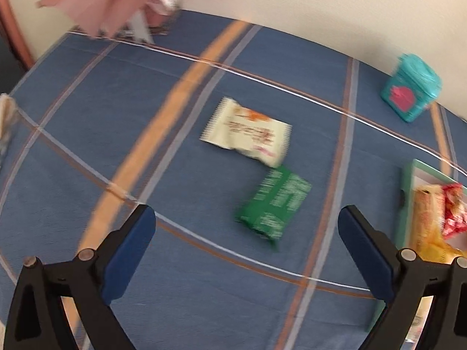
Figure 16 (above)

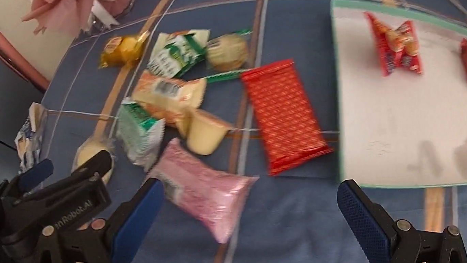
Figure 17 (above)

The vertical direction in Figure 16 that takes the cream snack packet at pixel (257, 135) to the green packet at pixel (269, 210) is down.
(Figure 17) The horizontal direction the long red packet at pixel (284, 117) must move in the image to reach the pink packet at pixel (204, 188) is left.
